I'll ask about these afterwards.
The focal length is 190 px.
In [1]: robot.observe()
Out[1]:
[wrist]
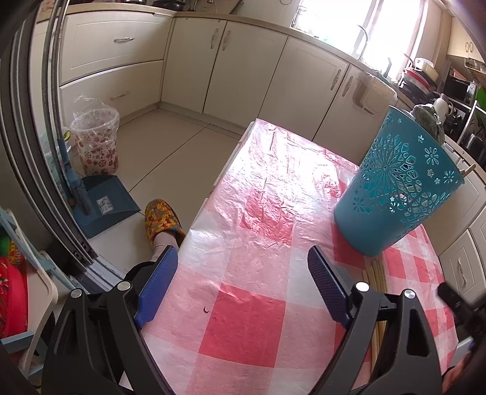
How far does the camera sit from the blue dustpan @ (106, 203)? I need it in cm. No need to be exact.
That's 57 cm.
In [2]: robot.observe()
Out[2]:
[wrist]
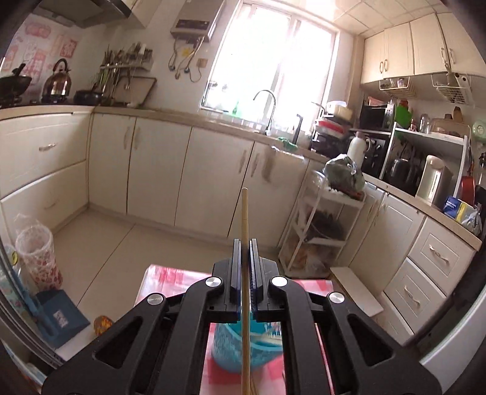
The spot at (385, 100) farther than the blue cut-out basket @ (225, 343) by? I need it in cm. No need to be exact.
That's about 94 cm.
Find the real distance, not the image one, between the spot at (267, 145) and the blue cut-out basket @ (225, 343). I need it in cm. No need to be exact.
approx 101 cm
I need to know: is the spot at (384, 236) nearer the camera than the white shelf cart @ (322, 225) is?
Yep
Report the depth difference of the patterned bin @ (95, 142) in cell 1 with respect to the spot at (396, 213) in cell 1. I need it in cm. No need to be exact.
That's about 37 cm.
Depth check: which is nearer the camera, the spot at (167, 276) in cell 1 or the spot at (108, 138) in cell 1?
the spot at (167, 276) in cell 1
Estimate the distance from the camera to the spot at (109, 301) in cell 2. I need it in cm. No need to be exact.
Approximately 59 cm.
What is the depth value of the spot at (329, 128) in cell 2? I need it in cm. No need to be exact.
Approximately 125 cm.
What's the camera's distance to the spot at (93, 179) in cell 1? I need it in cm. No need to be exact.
Roughly 59 cm from the viewpoint.
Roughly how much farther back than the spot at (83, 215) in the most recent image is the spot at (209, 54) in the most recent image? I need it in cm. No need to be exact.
by 24 cm
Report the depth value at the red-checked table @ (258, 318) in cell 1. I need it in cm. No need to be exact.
Approximately 11 cm.
